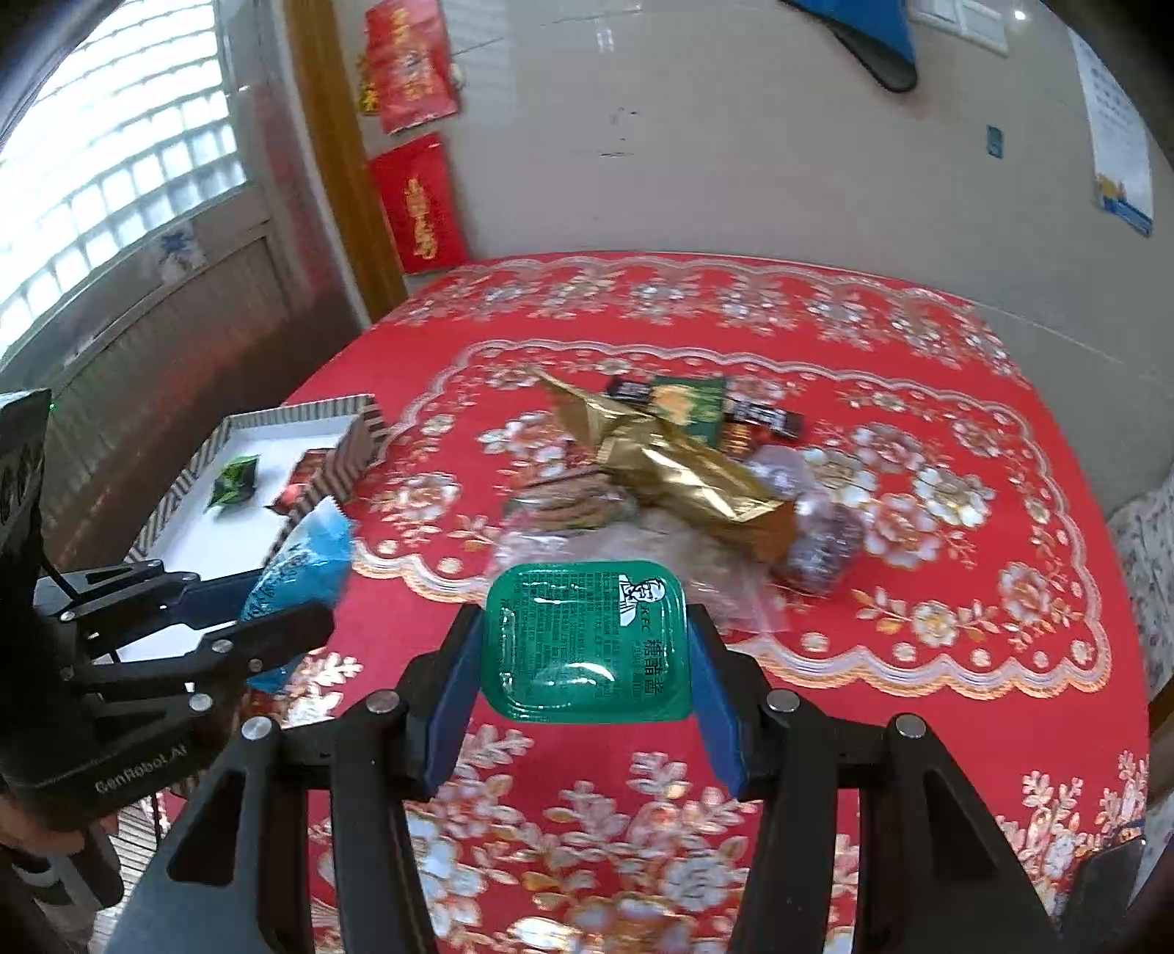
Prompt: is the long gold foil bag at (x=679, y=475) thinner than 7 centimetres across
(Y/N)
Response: Y.

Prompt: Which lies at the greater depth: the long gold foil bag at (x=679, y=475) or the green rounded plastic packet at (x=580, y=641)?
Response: The long gold foil bag.

